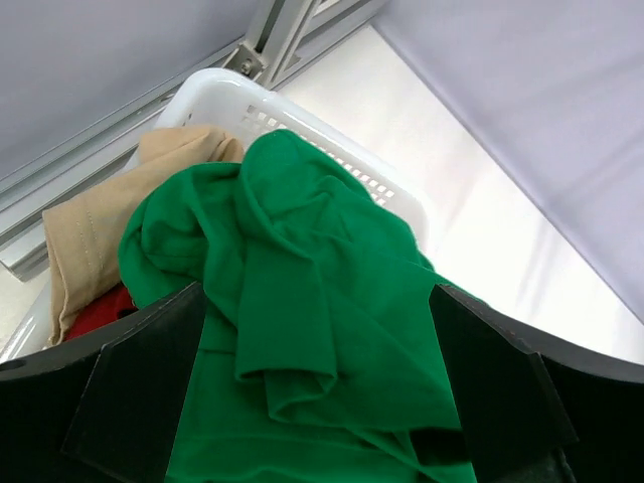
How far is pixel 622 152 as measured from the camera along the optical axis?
573 millimetres

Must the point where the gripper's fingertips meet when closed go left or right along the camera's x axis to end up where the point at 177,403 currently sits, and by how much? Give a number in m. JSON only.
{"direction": "left", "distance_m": 0.044}

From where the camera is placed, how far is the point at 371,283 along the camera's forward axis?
0.20m

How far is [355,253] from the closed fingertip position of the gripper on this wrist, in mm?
63

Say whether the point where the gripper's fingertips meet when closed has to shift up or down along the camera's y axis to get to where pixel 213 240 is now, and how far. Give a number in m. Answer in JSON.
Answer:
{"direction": "up", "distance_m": 0.021}

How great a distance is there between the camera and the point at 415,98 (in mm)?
619

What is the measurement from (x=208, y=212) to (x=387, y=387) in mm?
124

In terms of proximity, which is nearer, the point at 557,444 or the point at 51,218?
the point at 557,444

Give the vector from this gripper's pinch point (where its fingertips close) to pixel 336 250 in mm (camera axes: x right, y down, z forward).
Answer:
(9, -17, 59)

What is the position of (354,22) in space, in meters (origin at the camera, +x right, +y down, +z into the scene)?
(0.045, -0.321, 0.562)

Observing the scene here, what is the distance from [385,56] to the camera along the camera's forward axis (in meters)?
0.62

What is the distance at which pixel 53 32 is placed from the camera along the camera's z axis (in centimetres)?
26.5

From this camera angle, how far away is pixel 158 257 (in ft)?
0.67

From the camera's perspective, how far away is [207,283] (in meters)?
0.19

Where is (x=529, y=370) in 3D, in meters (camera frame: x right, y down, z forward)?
(0.043, 0.026, 0.081)

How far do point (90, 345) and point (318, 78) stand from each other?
20.23 inches

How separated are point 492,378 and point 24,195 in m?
0.36

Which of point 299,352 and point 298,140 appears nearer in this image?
point 299,352

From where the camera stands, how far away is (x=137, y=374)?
0.10 m

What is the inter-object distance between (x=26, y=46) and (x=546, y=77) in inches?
24.15

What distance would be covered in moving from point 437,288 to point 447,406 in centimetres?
5.6

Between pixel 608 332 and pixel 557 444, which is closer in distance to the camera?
pixel 557 444

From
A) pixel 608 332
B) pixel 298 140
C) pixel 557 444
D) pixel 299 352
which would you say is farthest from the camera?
pixel 608 332

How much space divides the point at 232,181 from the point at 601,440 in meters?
0.20

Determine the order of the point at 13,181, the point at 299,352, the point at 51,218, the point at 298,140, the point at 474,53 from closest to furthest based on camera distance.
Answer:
the point at 299,352 < the point at 51,218 < the point at 298,140 < the point at 13,181 < the point at 474,53

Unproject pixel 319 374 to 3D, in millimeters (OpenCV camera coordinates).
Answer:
(-2, 54, 163)

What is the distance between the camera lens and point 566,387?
6.9 centimetres
